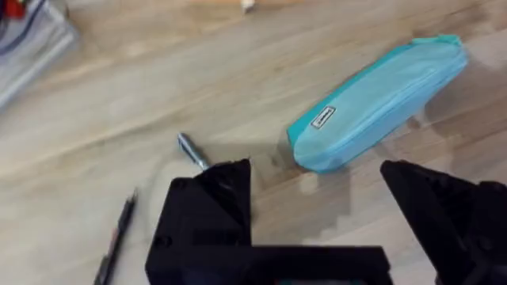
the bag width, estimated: 0.085 meters
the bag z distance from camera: 0.302 meters
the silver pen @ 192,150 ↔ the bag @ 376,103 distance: 0.225 meters
